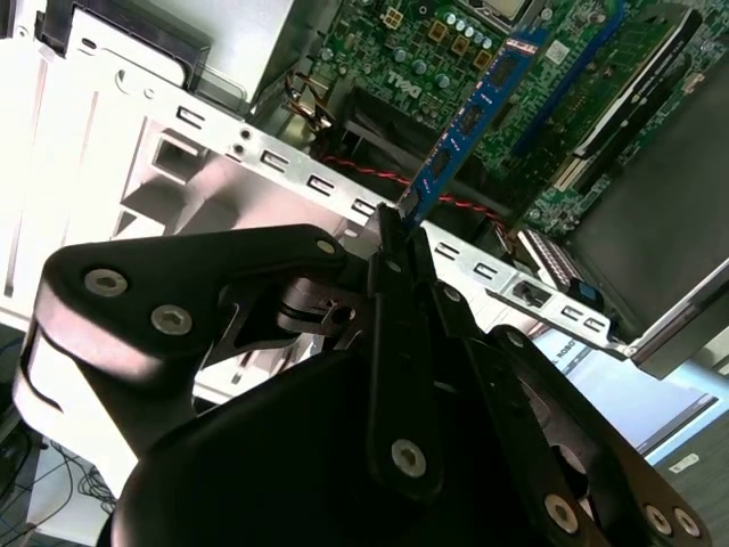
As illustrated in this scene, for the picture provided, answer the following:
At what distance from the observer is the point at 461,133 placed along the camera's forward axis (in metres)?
0.15

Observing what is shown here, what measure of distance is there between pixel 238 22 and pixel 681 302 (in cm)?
24.9

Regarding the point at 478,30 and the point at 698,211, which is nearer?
the point at 698,211

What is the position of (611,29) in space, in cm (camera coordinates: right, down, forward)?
(16.1, -15.6, 28.9)

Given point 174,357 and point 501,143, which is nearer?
point 174,357

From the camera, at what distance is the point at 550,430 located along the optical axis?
10.6 cm

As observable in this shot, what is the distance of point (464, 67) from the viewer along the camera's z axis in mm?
313

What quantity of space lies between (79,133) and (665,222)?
1.427 ft

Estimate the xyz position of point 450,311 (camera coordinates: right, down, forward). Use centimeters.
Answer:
(2.3, 1.1, 12.1)

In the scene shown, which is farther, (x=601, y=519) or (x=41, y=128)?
(x=41, y=128)

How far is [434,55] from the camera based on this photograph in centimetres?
31.0

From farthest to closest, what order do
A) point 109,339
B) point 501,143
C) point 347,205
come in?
point 501,143 → point 347,205 → point 109,339

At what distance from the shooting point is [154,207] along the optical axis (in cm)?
35.6

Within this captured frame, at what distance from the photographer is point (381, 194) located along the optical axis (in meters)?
0.21

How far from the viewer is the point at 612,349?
0.25 m

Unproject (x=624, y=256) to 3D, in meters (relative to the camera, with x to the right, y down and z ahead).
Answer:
(0.184, -0.009, 0.314)

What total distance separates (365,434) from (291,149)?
5.83 inches

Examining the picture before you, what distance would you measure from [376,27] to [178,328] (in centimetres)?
28.9

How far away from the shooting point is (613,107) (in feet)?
0.85

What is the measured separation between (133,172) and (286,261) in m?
0.33

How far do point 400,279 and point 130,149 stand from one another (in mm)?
324

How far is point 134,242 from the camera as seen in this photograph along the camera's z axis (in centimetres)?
8.6

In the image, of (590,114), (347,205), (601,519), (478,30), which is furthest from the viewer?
(478,30)
